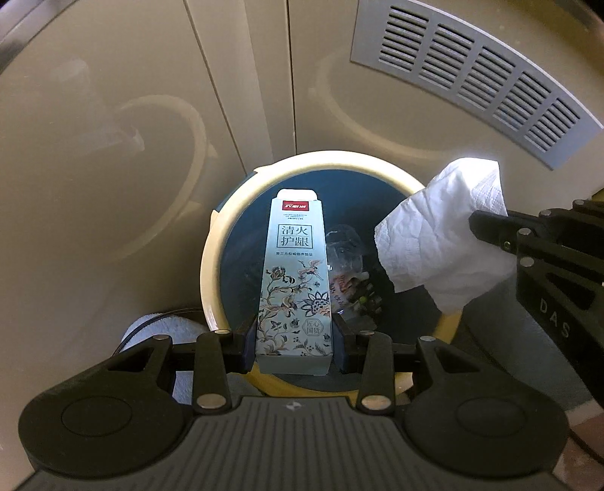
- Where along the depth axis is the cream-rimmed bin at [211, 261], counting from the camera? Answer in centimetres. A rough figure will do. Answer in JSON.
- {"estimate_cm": 29}
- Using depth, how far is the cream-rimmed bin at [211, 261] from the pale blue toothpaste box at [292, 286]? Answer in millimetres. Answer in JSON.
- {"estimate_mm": 164}
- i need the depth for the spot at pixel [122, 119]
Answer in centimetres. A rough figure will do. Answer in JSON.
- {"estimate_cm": 15}
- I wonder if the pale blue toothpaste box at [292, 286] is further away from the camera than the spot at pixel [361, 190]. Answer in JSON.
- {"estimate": false}
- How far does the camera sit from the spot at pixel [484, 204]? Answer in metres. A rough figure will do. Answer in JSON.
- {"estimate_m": 0.15}
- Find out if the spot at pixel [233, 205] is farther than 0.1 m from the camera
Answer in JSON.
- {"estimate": true}
